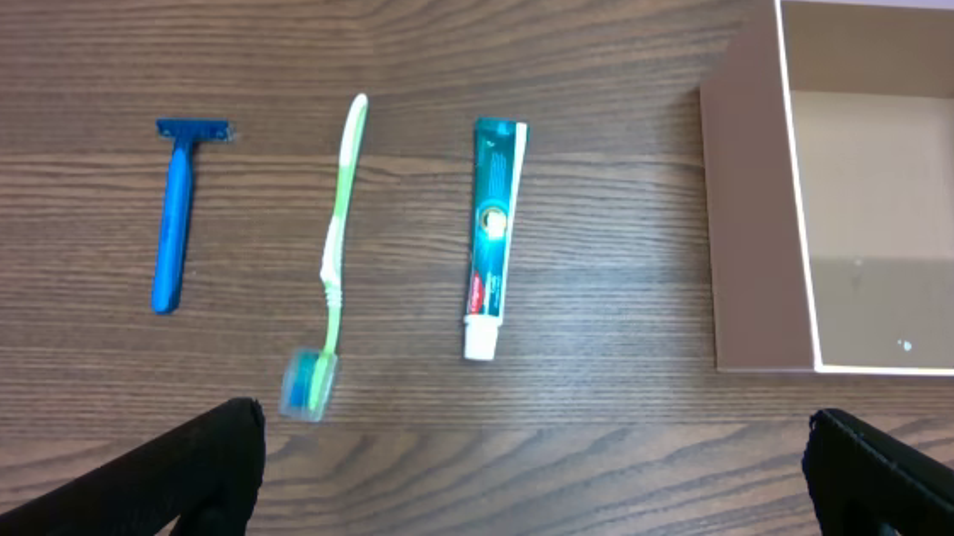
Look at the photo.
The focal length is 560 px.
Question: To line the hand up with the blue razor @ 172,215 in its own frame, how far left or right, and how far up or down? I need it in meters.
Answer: To center the blue razor @ 172,215 on the tool axis, the gripper moves 0.204 m left and 0.055 m down.

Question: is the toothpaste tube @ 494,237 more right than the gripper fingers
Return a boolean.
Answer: False

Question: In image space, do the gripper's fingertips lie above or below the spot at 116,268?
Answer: In the image, the gripper's fingertips are below the spot at 116,268.

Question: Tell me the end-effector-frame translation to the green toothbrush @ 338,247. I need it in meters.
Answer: Move 0.114 m left, 0.075 m down and 0.208 m forward.

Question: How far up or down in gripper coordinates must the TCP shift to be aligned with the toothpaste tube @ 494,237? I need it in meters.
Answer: The gripper's vertical error to the toothpaste tube @ 494,237, expressed in its own frame, is 0.068 m down.

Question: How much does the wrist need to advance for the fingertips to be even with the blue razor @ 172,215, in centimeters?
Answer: 20.7 cm ahead.

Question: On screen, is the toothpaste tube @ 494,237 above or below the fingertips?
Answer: In the image, the toothpaste tube @ 494,237 is above the fingertips.

